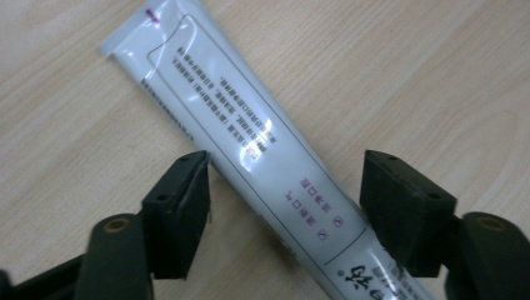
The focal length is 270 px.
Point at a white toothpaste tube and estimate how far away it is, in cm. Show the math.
Location: (170, 46)
Opposite edges: (241, 193), (302, 137)
Size in pixels = √((302 − 241)² + (193 − 137)²) = 83 px
Actual size ≈ 3.1 cm
Distance = focal length × actual size / size in pixels = 270 × 3.1 / 83 = 10.1 cm
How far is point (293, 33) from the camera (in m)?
0.126
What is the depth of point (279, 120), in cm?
9.9
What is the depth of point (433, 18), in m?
0.133
